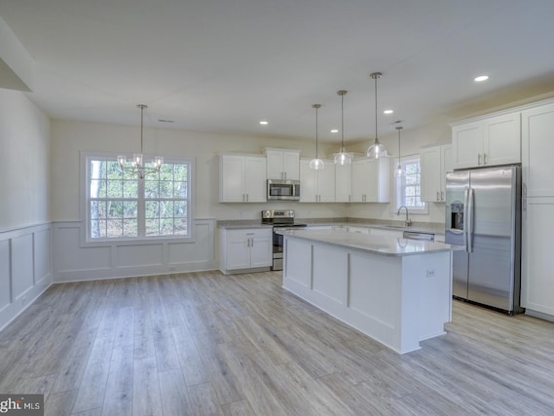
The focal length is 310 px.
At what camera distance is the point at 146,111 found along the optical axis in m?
4.78

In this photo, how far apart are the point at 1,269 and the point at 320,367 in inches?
137

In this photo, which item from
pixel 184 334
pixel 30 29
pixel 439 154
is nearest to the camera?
pixel 30 29

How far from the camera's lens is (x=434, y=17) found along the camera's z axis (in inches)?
90.3

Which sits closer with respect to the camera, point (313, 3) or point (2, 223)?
point (313, 3)

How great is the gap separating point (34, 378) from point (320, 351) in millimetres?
2255

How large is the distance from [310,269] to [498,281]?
228 cm

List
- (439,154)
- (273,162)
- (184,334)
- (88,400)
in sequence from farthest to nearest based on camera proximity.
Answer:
(273,162)
(439,154)
(184,334)
(88,400)

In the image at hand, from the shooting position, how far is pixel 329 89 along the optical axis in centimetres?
379

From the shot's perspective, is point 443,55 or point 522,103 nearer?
point 443,55

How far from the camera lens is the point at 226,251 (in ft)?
19.1

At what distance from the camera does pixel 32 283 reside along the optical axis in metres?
4.39

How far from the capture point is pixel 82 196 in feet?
17.9

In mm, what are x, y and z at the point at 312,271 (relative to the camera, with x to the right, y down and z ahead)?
(464, 829, 4107)

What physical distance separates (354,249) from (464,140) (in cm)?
244

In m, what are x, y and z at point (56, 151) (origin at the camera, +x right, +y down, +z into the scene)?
(-3.61, -0.93, 5.32)

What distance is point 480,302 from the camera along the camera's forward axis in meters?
3.94

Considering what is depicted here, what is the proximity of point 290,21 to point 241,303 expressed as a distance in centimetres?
326

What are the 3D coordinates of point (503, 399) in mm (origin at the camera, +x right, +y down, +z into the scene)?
(1530, 1292, 2066)

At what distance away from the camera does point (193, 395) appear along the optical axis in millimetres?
2208

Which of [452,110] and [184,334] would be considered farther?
[452,110]

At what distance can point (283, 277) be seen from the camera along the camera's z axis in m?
4.91

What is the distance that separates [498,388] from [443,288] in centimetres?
98
